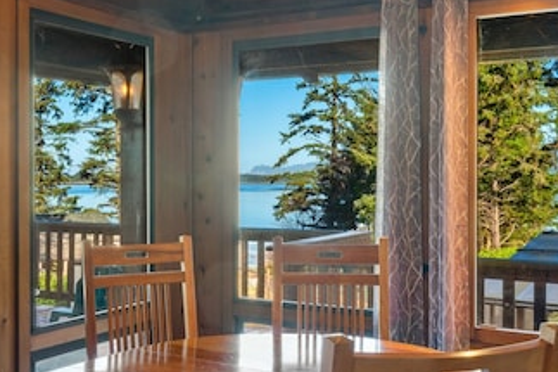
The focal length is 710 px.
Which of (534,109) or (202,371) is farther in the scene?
(534,109)

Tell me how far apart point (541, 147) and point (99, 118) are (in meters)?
2.19

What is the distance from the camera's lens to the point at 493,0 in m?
3.52

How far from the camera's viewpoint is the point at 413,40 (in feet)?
11.6

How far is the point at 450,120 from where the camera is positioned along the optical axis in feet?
11.3

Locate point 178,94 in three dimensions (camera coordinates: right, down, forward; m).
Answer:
(-0.59, -0.54, 4.14)

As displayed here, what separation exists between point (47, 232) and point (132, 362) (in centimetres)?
130

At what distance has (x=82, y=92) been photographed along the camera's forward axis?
3.52 metres

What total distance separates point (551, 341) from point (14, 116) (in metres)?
2.51

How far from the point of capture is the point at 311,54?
3963mm

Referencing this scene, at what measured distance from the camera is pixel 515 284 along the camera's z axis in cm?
366

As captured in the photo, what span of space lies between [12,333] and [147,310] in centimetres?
76

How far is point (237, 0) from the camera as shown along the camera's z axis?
409cm

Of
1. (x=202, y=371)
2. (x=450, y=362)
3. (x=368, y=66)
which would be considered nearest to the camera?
(x=450, y=362)

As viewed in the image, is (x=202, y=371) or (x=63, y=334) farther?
(x=63, y=334)

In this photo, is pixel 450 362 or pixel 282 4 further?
pixel 282 4

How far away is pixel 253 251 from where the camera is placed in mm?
4137

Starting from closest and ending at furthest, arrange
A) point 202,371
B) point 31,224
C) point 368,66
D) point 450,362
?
1. point 450,362
2. point 202,371
3. point 31,224
4. point 368,66

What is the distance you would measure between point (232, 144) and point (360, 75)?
0.83 meters

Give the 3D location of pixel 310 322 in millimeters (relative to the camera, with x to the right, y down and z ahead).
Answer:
(114, 521, 2735)

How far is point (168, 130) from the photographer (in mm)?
4071

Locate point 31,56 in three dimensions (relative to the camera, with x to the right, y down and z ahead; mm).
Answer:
(-1138, -597, 3191)

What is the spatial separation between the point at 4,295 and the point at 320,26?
7.01 ft
